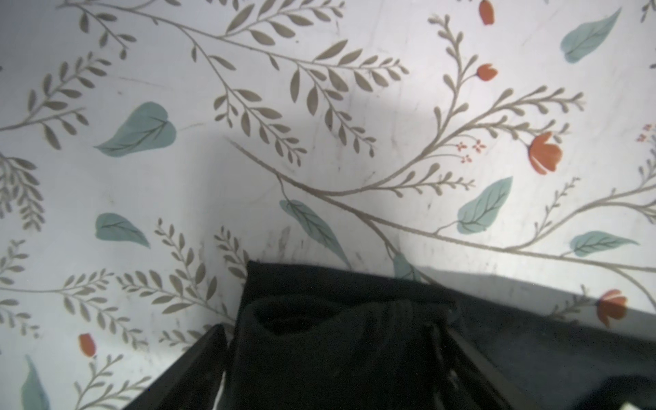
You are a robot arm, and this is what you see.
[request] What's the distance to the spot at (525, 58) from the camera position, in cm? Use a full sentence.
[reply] The spot at (525, 58) has a depth from the camera of 9.9 cm.
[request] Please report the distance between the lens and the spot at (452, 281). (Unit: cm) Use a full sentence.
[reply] From where the picture was taken, the spot at (452, 281) is about 10.3 cm away.
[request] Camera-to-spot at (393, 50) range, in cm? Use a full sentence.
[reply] The distance between the lens and the spot at (393, 50) is 9.7 cm.
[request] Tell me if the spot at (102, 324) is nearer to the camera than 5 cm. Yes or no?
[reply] No
